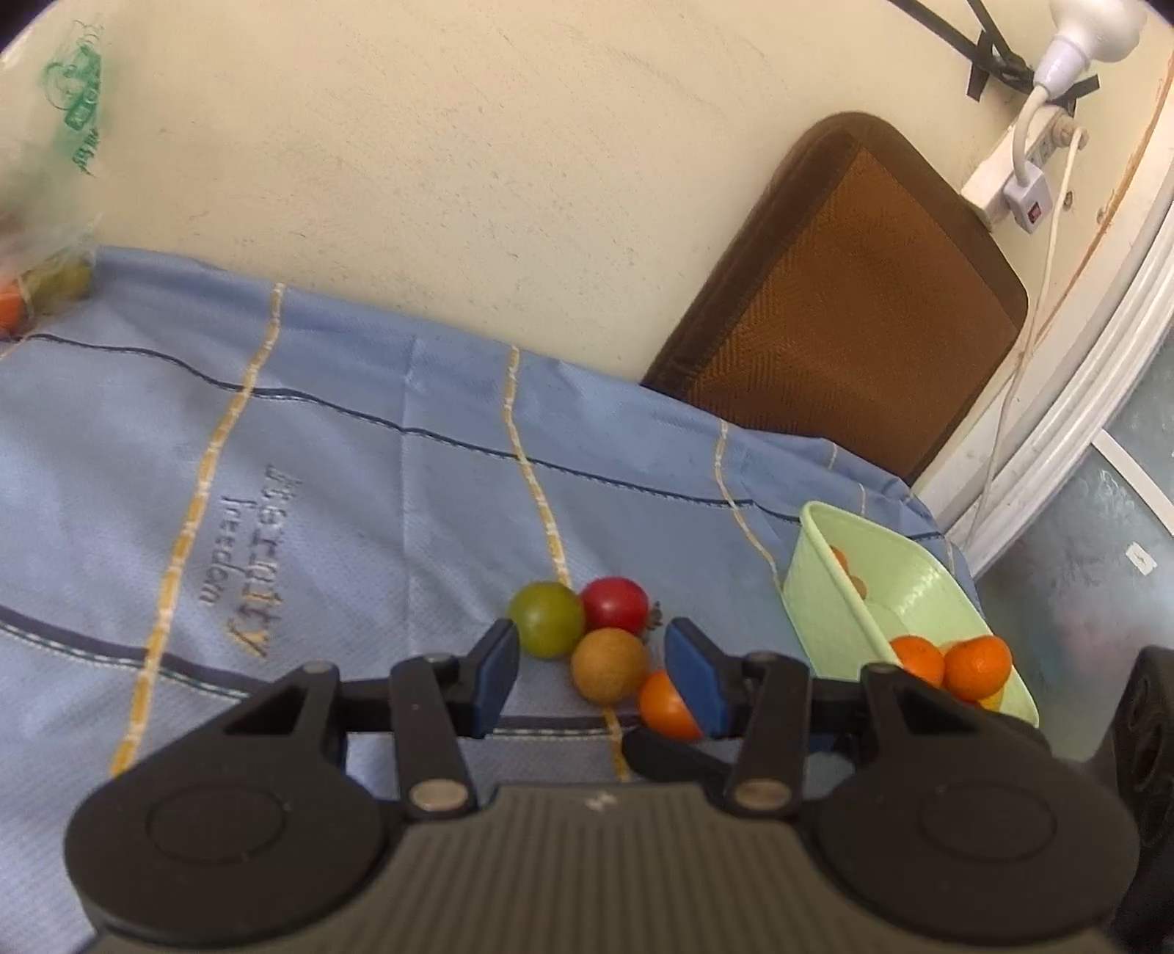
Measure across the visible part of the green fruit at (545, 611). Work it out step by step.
True size: about 2.8 cm
Endpoints: (533, 583), (564, 655)
Size in pixels = sqrt((564 - 533)^2 + (655 - 583)^2) = 78 px
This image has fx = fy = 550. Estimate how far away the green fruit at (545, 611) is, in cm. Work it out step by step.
Depth = focal length * true size / size in pixels = 550 * 2.8 / 78 = 19.7 cm
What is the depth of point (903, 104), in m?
0.276
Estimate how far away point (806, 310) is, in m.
0.369
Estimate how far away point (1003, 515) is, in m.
0.503
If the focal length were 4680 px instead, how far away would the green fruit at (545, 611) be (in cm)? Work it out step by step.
Depth = focal length * true size / size in pixels = 4680 * 2.8 / 78 = 168.0 cm
